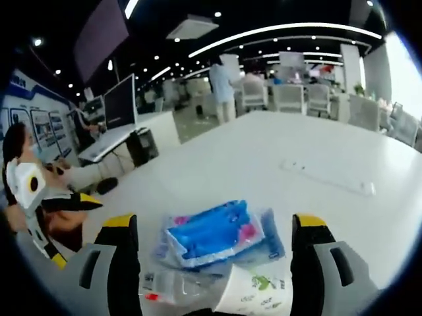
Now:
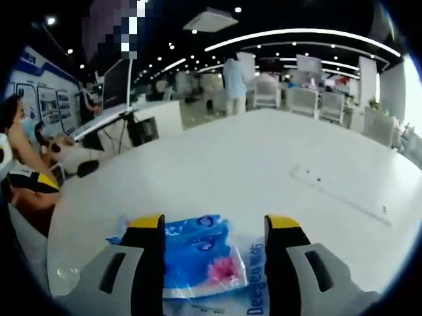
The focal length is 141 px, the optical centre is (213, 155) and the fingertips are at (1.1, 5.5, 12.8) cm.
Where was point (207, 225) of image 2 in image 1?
[231, 205]
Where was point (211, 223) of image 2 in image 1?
[233, 205]
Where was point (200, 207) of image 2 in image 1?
[215, 199]
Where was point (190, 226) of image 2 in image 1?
[219, 210]
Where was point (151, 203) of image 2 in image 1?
[175, 202]
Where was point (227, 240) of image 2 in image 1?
[247, 211]
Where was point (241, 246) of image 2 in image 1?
[257, 214]
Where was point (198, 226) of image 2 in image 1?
[225, 207]
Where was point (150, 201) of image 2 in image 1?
[173, 201]
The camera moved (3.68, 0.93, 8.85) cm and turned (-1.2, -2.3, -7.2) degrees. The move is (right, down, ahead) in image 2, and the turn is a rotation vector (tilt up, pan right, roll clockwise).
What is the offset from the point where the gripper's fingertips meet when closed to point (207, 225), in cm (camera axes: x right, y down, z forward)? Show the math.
Match in image 1: (231, 205)
Lens distortion: too large to triangulate
Depth by eye ~ 14.4 cm
Right of the camera ~ -0.7 cm
Down from the camera ~ 7.9 cm
Offset = (right, down, depth) - fingertips = (-0.7, 7.9, 14.4) - (1.1, 5.5, 12.8) = (-1.8, 2.4, 1.6) cm
Between the fingers? no
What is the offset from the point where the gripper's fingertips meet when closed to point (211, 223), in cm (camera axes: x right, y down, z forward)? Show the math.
Match in image 1: (233, 205)
Lens distortion: too large to triangulate
Depth by eye ~ 14.9 cm
Right of the camera ~ -0.3 cm
Down from the camera ~ 7.9 cm
Offset = (right, down, depth) - fingertips = (-0.3, 7.9, 14.9) - (1.1, 5.5, 12.8) = (-1.4, 2.4, 2.1) cm
Between the fingers? no
